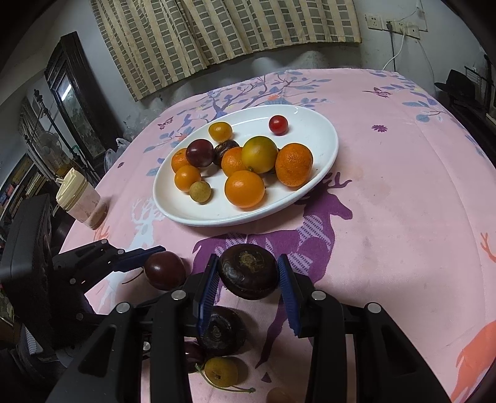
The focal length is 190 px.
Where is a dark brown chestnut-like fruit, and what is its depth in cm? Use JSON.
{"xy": [248, 271], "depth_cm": 10.3}
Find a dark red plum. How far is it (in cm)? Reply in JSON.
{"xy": [165, 270], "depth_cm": 15.6}
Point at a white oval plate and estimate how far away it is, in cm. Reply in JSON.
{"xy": [325, 146], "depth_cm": 20.8}
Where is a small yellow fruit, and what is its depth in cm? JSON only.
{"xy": [221, 370], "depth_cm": 9.8}
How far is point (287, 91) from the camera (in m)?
0.39
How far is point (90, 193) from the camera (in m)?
0.28
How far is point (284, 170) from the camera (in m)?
0.18
